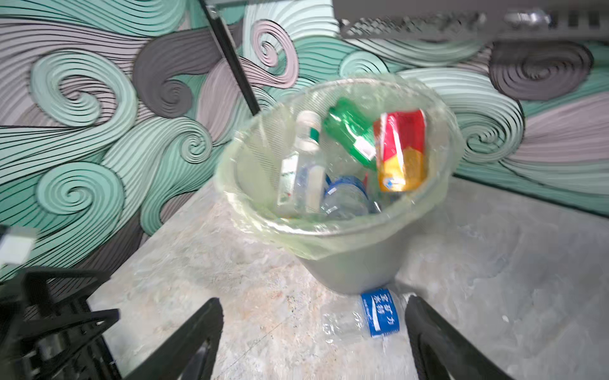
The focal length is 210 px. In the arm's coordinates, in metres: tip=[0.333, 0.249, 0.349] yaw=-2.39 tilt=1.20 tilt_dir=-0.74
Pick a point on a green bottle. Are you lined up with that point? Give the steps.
Green bottle: at (347, 125)
Going straight down, the gripper lands at: (354, 366)
Error right in the picture ~ 0.039 m (as if seen from straight overhead; perspective puts the point's pixel left of the landing spot)
Error up in the picture ~ 0.257 m
Picture right, in the arm's axes = (cos(yaw), sin(yaw)) = (cos(-2.39), sin(-2.39)) = (-0.731, -0.683)
Picture up, in the arm's axes = (-sin(yaw), cos(yaw)) = (0.683, -0.731)
Move = error right * picture right + error up * picture up = 0.039 * (-0.731, -0.683) + 0.257 * (0.683, -0.731) = (0.147, -0.215) m
Target = tip + move = (0.333, 0.249) + (0.147, -0.215) = (0.480, 0.034) m
Length of the move = sqrt(0.147**2 + (-0.215)**2) = 0.260 m
Lined up (within 0.02 m)? 0.260 >= 0.02, so no
